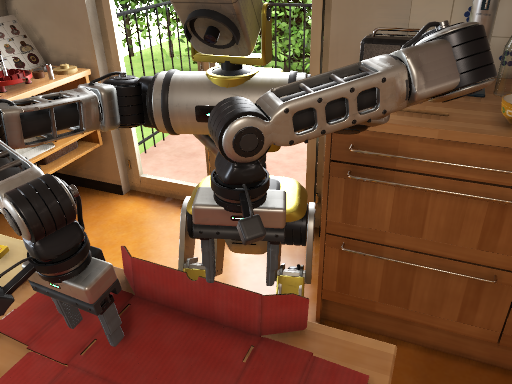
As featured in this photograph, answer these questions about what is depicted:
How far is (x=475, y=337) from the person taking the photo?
5.245 ft

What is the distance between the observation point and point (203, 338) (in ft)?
2.20

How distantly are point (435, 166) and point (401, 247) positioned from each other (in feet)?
1.07

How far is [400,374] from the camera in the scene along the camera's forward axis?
1.64 metres

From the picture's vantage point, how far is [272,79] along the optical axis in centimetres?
82.2

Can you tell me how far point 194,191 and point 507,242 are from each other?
3.221ft

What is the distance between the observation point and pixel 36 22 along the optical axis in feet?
8.08

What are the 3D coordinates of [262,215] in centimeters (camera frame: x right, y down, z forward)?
(0.8, 2.7, 52.3)

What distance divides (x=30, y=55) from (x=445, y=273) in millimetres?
2365

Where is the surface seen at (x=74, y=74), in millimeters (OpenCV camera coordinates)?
(-955, -618, 2352)

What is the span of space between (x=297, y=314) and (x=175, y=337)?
187 millimetres

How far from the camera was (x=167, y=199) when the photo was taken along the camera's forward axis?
278.1 cm

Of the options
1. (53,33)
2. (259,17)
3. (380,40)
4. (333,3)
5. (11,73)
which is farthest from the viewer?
(53,33)

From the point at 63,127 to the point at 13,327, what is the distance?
1.123ft

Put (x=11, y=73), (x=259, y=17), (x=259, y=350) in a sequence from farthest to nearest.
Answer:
1. (x=11, y=73)
2. (x=259, y=17)
3. (x=259, y=350)

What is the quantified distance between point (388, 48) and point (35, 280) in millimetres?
1478

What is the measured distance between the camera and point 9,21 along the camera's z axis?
2.44m

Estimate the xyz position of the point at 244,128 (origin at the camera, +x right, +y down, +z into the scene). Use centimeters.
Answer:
(-1.2, -6.5, 45.8)

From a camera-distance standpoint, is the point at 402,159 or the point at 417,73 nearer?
the point at 417,73

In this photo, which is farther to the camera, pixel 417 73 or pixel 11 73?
pixel 11 73

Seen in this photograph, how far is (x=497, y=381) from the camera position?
1.60m

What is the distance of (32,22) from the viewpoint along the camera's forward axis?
247.4 centimetres

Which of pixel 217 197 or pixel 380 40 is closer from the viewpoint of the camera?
pixel 217 197
